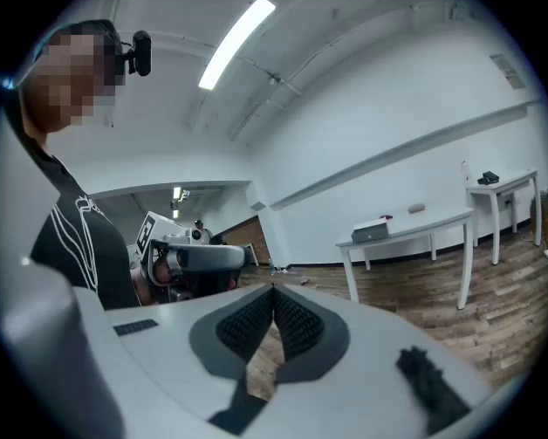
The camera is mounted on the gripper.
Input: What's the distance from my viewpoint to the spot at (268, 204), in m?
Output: 2.719 m
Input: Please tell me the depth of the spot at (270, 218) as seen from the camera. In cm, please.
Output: 271.7 cm
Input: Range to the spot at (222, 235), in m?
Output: 4.901 m
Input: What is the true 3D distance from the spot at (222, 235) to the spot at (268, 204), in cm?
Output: 303.5 cm
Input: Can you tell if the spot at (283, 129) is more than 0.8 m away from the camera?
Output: Yep
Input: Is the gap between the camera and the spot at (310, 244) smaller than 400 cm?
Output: Yep
